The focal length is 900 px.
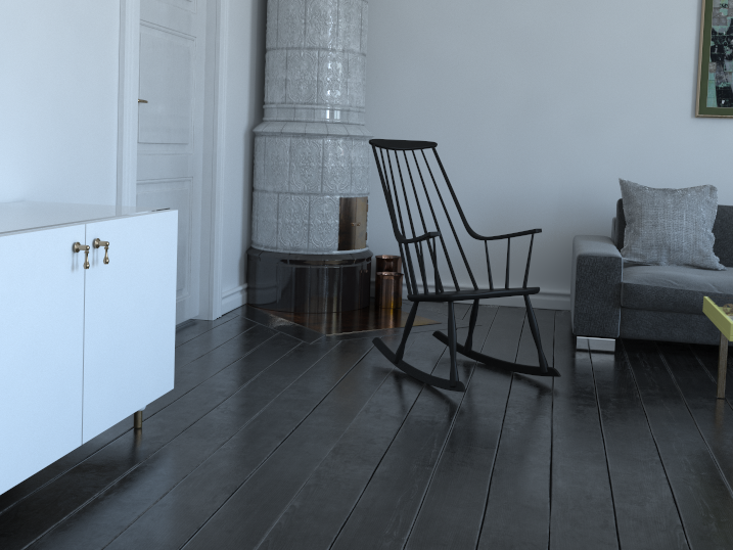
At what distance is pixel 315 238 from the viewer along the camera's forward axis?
5.16m

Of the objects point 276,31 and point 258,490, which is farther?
point 276,31

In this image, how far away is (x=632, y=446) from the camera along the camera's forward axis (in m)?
3.04

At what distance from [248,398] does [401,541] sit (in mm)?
1322

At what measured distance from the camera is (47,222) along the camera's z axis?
6.09 metres

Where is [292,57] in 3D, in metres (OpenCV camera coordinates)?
(-0.42, -1.24, 5.08)

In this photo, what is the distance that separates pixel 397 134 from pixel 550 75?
40.2 inches

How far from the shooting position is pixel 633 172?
5.37 m

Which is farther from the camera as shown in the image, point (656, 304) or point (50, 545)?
point (656, 304)

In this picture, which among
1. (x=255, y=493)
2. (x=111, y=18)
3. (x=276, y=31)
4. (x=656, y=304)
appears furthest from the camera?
(x=276, y=31)

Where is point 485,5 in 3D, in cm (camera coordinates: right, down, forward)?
(73, -166, 542)

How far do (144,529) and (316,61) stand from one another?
130 inches

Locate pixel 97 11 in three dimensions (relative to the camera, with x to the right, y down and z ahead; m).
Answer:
(-1.06, -1.03, 3.52)

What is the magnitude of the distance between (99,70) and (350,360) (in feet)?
5.39

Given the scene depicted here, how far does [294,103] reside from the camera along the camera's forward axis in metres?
5.12

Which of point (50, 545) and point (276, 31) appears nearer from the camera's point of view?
point (50, 545)

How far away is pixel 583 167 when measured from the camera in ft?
17.8

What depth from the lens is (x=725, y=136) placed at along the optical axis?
5.23 m

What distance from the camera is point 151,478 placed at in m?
2.65

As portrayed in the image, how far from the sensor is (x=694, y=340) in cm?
431

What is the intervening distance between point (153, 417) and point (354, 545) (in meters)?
1.20

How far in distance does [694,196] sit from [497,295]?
176 centimetres

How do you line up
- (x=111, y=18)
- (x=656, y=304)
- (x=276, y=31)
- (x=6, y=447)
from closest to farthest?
(x=6, y=447) → (x=111, y=18) → (x=656, y=304) → (x=276, y=31)
